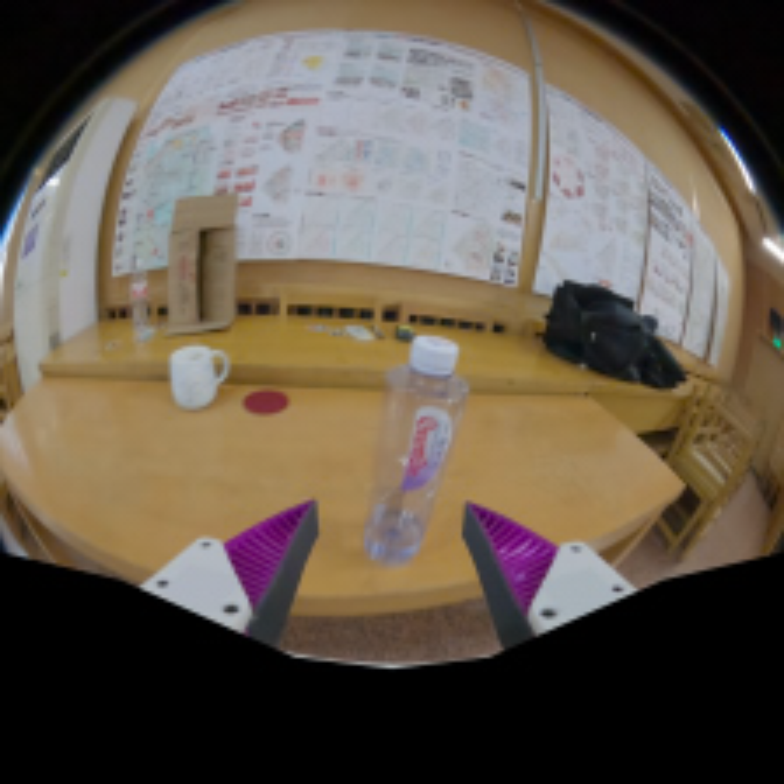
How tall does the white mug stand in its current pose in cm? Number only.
9.8

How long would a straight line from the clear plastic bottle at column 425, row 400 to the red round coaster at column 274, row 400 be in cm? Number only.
43.6

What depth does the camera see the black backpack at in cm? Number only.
82.3

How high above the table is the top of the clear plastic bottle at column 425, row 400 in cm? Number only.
22.9

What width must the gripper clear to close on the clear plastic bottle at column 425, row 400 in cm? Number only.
5.2

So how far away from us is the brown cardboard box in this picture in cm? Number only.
70.3

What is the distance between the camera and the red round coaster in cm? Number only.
55.9

